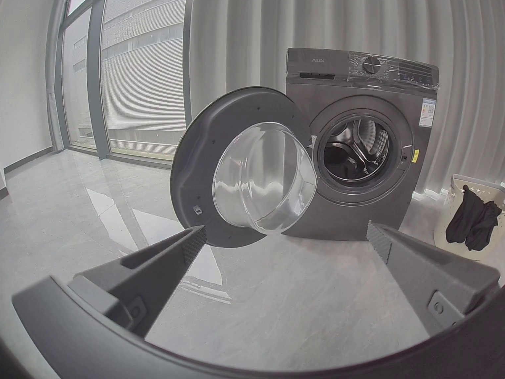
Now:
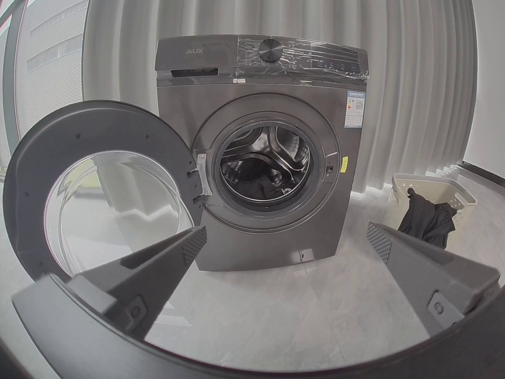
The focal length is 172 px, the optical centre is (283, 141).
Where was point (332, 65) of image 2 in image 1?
[413, 78]
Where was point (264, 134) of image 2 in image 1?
[347, 129]
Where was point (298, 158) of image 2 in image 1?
[372, 152]
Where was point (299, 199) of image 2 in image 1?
[377, 180]
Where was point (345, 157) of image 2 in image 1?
[417, 150]
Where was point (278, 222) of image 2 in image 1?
[358, 198]
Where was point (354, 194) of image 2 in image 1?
[415, 193]
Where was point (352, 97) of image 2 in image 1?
[425, 103]
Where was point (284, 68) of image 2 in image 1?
[380, 78]
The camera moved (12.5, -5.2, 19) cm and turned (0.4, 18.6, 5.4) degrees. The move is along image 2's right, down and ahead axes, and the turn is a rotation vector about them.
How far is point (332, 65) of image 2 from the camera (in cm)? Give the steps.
Match in image 1: (413, 78)
Lens distortion: too large to triangulate
Depth by eye ≈ 43.0 cm
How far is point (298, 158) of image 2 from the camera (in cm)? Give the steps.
Match in image 1: (372, 152)
Lens distortion: too large to triangulate
Depth by eye ≈ 82.0 cm
